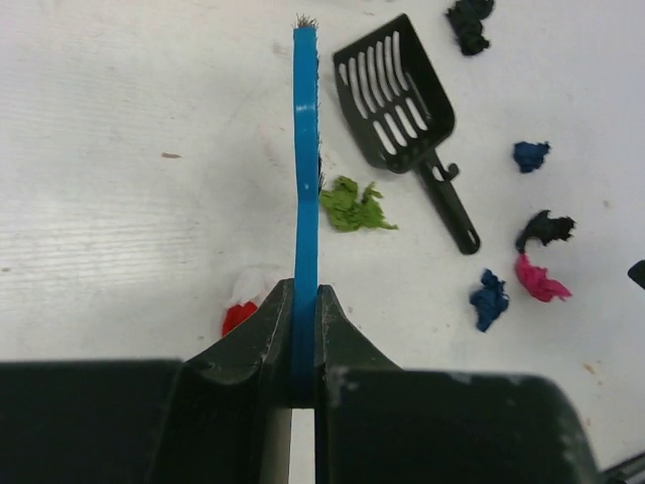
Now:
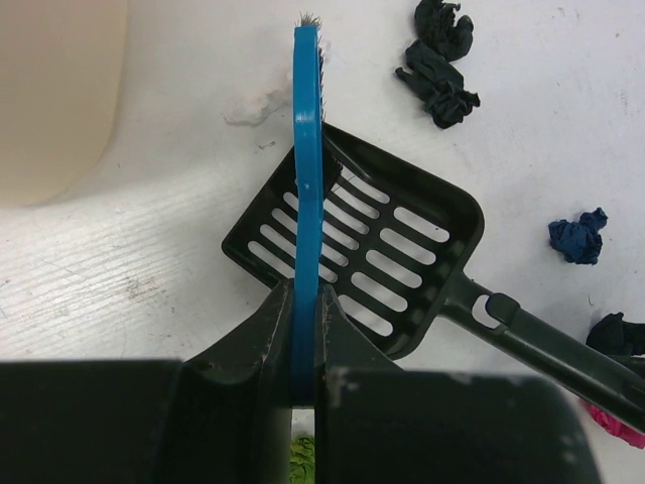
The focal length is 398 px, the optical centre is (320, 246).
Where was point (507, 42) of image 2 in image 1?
[510, 30]
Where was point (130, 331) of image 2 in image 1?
[265, 68]
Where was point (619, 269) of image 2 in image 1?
[551, 196]
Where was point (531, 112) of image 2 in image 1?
[516, 75]
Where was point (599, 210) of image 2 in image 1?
[546, 142]
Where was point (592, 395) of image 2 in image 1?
moved
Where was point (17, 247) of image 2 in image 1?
out of view
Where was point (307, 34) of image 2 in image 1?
moved
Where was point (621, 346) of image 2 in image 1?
[546, 226]
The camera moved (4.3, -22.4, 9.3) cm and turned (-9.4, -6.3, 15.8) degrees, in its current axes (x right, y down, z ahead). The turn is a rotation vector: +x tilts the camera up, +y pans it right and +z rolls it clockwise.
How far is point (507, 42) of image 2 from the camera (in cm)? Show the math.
In image 1: (510, 30)
Lens distortion: small
Corrected for the turn = (510, 30) rotated by (9.4, 6.3, -15.8) degrees = (505, -141)
Parallax in y = -141 - 42 = -183 px
Pixels from centre = -141 - 246 = -387 px
Depth = (focal length × move down - pixels from centre × move ahead) / parallax = (398 × (-22.4) - (-387) × 9.3) / (-183) = (-8915.2 - (-3599.1)) / (-183) = -5316.1 / (-183) = 29.0 cm
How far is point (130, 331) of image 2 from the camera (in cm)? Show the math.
In image 1: (265, 68)
Lens distortion: small
Corrected for the turn = (265, 68) rotated by (9.4, 6.3, -15.8) degrees = (247, 5)
Parallax in y = 5 - 331 = -326 px
Pixels from centre = 5 - 246 = -241 px
Depth = (focal length × move down - pixels from centre × move ahead) / parallax = (398 × (-22.4) - (-241) × 9.3) / (-326) = (-8915.2 - (-2241.3)) / (-326) = -6673.9 / (-326) = 20.5 cm
